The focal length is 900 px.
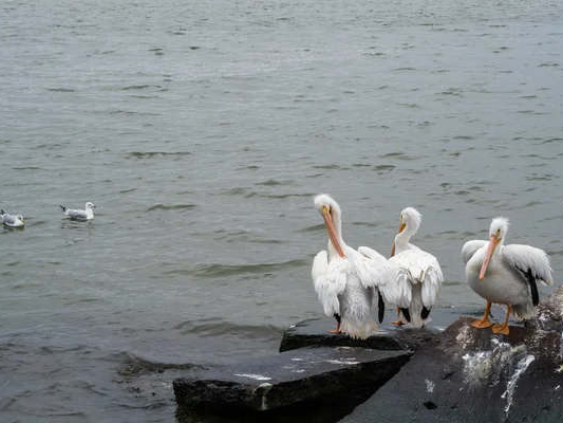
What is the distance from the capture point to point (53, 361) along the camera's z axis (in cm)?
793

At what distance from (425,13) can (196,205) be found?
19203 millimetres

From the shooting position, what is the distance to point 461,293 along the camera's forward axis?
9280mm

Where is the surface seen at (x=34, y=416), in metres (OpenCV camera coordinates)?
(-1.87, 1.55, 6.83)

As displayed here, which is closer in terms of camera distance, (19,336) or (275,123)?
(19,336)

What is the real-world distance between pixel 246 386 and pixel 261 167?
9.41 metres

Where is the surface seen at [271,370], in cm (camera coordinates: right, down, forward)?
(-6, 103, 580)

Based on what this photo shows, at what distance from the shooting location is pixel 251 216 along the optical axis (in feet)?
41.8

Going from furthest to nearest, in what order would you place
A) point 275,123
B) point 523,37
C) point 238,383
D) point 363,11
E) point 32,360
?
point 363,11 → point 523,37 → point 275,123 → point 32,360 → point 238,383

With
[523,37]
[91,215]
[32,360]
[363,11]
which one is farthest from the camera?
[363,11]

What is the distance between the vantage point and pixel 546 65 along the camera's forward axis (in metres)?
21.1

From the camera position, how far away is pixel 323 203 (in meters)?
7.55

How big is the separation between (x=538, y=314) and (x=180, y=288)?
16.2 ft

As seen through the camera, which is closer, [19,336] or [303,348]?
[303,348]

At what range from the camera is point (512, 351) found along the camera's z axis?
212 inches

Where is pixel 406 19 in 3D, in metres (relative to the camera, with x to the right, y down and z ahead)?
(4.04, -6.21, 28.99)

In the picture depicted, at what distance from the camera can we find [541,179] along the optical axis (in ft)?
44.2

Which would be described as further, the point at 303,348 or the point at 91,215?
the point at 91,215

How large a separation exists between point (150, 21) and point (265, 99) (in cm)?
1200

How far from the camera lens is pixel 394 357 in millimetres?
5803

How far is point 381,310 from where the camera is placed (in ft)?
21.4

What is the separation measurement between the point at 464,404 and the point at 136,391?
293 cm

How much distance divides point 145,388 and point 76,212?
5.70 m
